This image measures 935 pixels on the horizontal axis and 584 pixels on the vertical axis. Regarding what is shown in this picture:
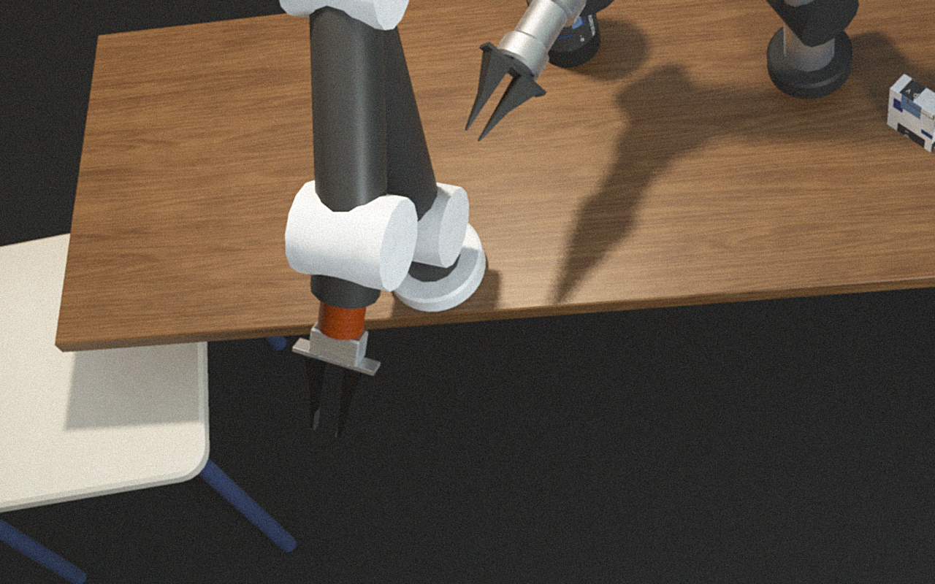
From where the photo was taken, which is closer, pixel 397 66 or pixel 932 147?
pixel 397 66

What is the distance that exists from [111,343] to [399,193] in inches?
21.18

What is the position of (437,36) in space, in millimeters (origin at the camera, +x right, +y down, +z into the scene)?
(-43, -371, 2205)

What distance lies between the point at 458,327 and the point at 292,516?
1.443 feet

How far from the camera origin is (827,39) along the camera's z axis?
1.932 meters

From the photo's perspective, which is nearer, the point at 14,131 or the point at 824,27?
the point at 824,27

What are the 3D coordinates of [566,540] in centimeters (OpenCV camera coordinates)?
(16.2, 40.8, 249.1)

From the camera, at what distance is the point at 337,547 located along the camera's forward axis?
8.424ft

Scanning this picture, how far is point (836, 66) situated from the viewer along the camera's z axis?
2.008 meters

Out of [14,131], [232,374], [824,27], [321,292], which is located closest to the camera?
[321,292]

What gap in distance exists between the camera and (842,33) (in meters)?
2.029

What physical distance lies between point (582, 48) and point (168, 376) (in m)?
0.772

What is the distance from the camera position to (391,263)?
5.334 ft

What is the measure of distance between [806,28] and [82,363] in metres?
1.162

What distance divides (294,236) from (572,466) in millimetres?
1054

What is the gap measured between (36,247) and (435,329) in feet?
2.329

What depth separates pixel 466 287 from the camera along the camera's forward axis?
1985 millimetres

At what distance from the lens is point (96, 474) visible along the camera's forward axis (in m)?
2.200

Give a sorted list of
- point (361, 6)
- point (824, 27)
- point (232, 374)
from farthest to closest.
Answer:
point (232, 374), point (824, 27), point (361, 6)

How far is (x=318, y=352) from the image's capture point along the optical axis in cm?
171.9

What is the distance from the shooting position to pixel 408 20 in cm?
222.9

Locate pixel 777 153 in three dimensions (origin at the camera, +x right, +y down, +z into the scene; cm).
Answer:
(41.1, -18.3, 201.0)

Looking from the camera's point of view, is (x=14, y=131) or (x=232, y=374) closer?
(x=232, y=374)
